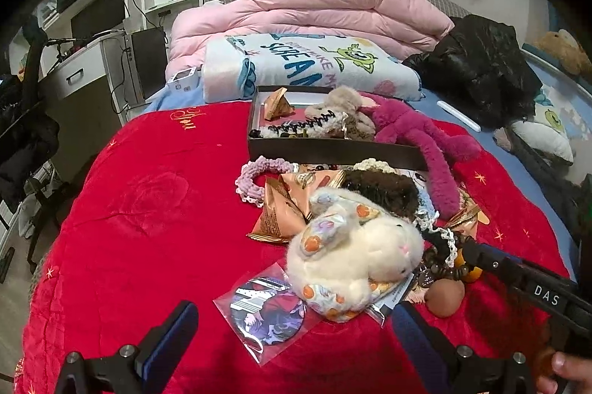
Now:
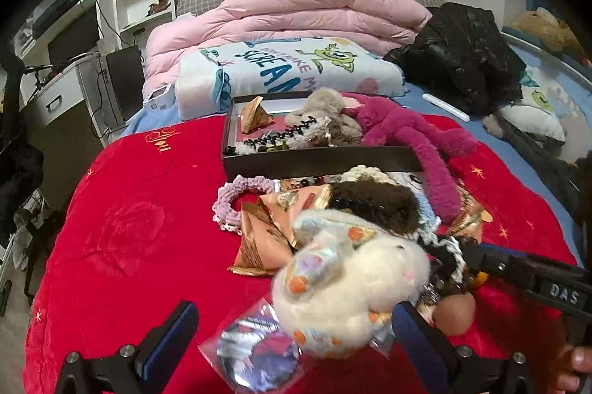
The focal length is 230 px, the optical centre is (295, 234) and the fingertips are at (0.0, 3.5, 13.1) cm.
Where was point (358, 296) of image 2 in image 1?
[361, 262]
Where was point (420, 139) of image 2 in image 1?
[427, 141]
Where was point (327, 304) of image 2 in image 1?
[334, 265]
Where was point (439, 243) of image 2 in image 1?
[434, 230]
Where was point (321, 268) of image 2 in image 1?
[333, 231]
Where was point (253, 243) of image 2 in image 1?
[273, 212]
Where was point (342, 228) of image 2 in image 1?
[352, 204]
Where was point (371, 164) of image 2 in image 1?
[380, 158]
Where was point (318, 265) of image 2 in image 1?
[331, 228]
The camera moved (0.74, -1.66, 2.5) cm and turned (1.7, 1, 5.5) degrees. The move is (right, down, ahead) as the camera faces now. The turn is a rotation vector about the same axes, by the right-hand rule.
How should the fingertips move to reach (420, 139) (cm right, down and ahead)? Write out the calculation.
Match in image 1: (427, 141)
Lens distortion: too large to triangulate
Depth by eye ≈ 23.5 cm
Right of the camera ≈ 15.3 cm
Down from the camera ≈ -11.6 cm
Offset = (right, down, depth) - fingertips = (15.3, -11.6, 23.5) - (0.0, 3.5, 13.1) = (15.3, -15.1, 10.4) cm
Between the fingers? no
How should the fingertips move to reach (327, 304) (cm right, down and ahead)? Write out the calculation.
Match in image 1: (334, 265)
Lens distortion: small
Without the rotation = (334, 265) rotated by (-1.7, -1, -5.5) degrees = (333, 268)
Shift in y = 268 - 304 = -36 px
Pixels from centre = 268 - 234 = 34 px
Depth = (focal length · move down - pixels from centre · move ahead) / shift = (230 · (-1.66) - 34 · 2.5) / (-36) = (-381.8 - 85) / (-36) = -466.8 / (-36) = 13.0 cm
Right of the camera ≈ 1.9 cm
Down from the camera ≈ 4.1 cm
Offset = (right, down, depth) - fingertips = (1.9, 4.1, 13.0) - (0.0, 3.5, 13.1) = (1.9, 0.6, -0.1) cm
Between the fingers? yes
